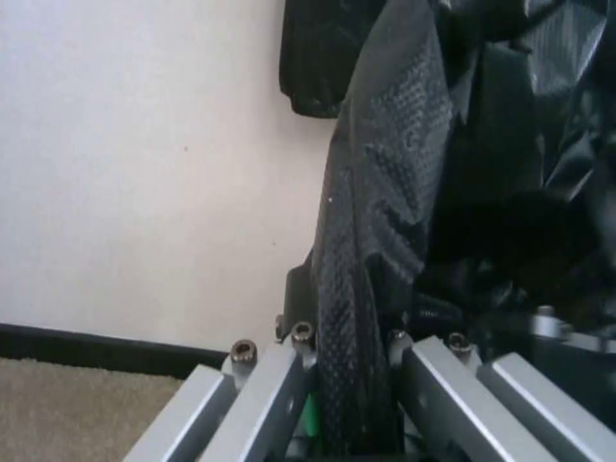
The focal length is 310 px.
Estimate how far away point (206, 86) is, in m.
0.370
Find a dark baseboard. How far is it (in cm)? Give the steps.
Pixel: (69, 348)
Opposite edges: (109, 369), (113, 338)
Apparent size = sqrt((113 - 109)^2 + (369 - 338)^2) = 31 px
Physical size ≈ 5.2 cm
Distance from the camera = focal length * physical size / apparent size = 310 * 5.2 / 31 = 52.0 cm
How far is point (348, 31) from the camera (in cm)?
33.2
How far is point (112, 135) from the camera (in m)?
0.383
